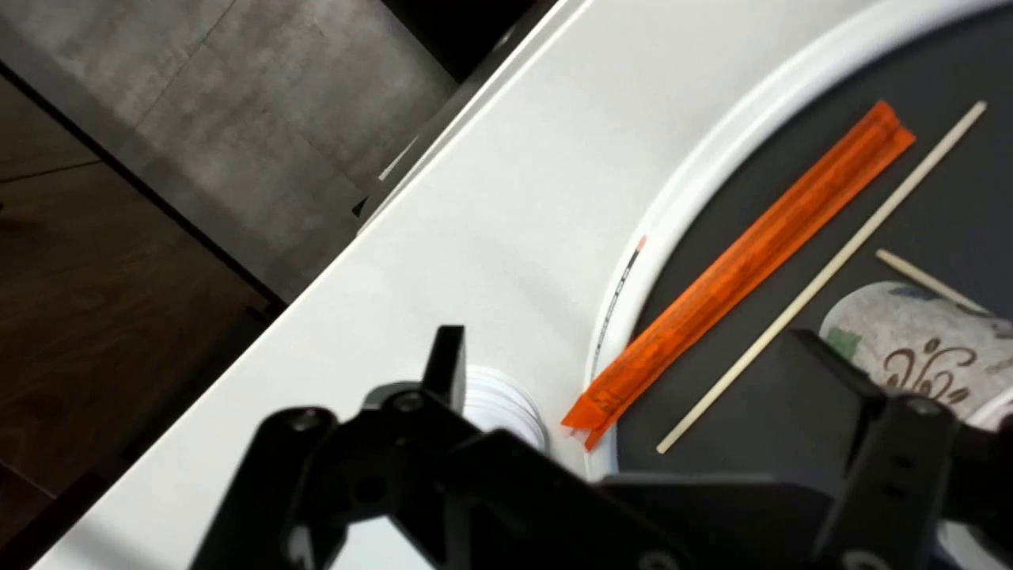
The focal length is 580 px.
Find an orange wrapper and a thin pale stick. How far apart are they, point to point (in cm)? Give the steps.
Orange wrapper: pixel (745, 270), depth ≈ 27.5 cm
Thin pale stick: pixel (823, 279), depth ≈ 28.2 cm
Difference across the image ≈ 4.1 cm
Depth difference = 28.2 - 27.5 = 0.7 cm
Total distance = √(difference across the image² + depth difference²) = √(4.1² + 0.7²) = 4.2 cm
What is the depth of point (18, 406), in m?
0.644
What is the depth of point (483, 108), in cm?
28.8
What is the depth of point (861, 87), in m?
0.254
